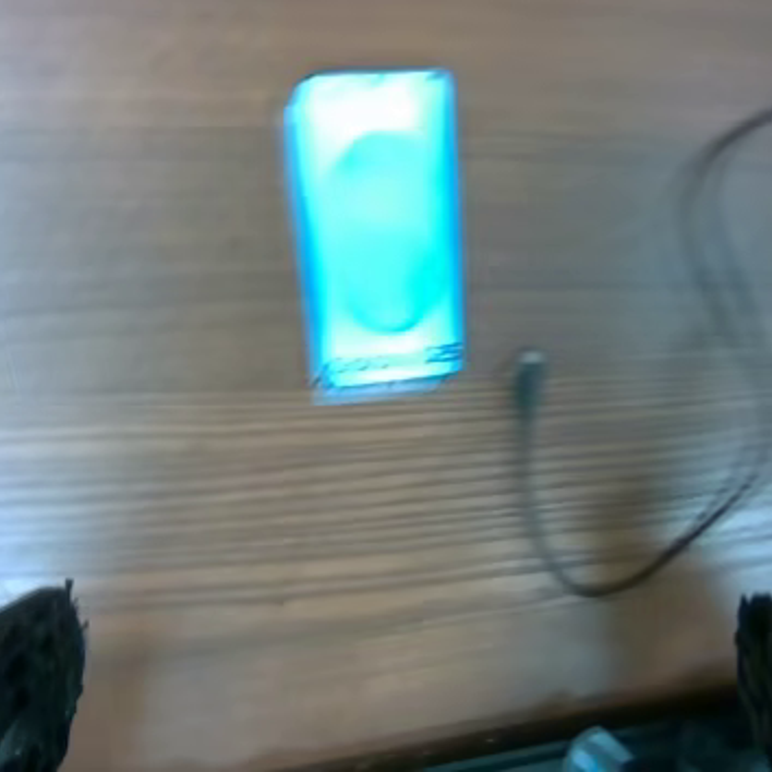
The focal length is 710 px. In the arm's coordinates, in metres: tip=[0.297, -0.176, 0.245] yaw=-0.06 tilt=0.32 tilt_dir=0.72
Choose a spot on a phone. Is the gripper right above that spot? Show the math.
Phone: pixel (371, 118)
Spot straight below the gripper: (296, 330)
Error right in the image ≈ 0.036 m
Error up in the image ≈ 0.098 m
Image right, in the arm's axes = (cos(yaw), sin(yaw)) = (cos(-0.06), sin(-0.06)) = (0.998, -0.060)
Image up, in the arm's axes = (-sin(yaw), cos(yaw)) = (0.060, 0.998)
Move = error right * image right + error up * image up = 0.036 * (0.998, -0.060) + 0.098 * (0.060, 0.998) = (0.042, 0.096) m
Goal = tip + move = (0.297, -0.176) + (0.042, 0.096) = (0.339, -0.080) m
Length of the move = sqrt(0.042^2 + 0.096^2) = 0.105 m
Lined up (within 0.02 m)? 0.105 >= 0.02, so no
